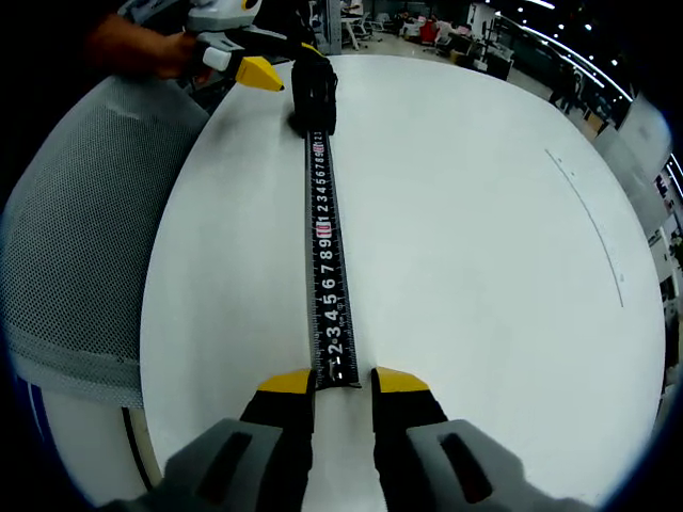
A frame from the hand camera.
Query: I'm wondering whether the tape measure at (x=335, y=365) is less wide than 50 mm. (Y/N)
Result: Y
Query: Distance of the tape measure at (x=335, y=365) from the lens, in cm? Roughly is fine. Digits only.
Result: 12
